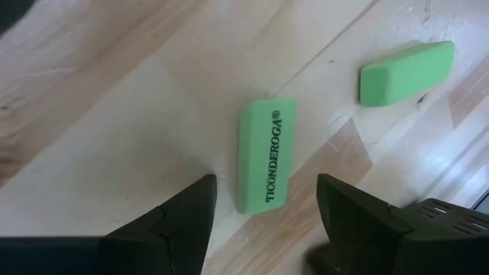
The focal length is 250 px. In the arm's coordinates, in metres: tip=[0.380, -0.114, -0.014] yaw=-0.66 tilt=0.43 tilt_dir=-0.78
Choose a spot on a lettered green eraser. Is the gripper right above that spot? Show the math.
Lettered green eraser: pixel (267, 121)
Spot straight below the gripper: (268, 183)
Offset right in the picture ≈ -0.003 m
Offset up in the picture ≈ 0.030 m
Picture right, in the arm's axes = (cos(yaw), sin(yaw)) = (cos(-0.66), sin(-0.66)) = (0.790, -0.613)
Picture up, in the arm's axes = (-sin(yaw), cos(yaw)) = (0.613, 0.790)
Move = offset right * picture right + offset up * picture up = -0.003 * (0.790, -0.613) + 0.030 * (0.613, 0.790) = (0.016, 0.026) m
Goal = tip + move = (0.380, -0.114) + (0.016, 0.026) = (0.396, -0.088) m
Distance to move = sqrt(0.016^2 + 0.026^2) = 0.031 m
Lined up (within 0.02 m)? 0.031 >= 0.02, so no
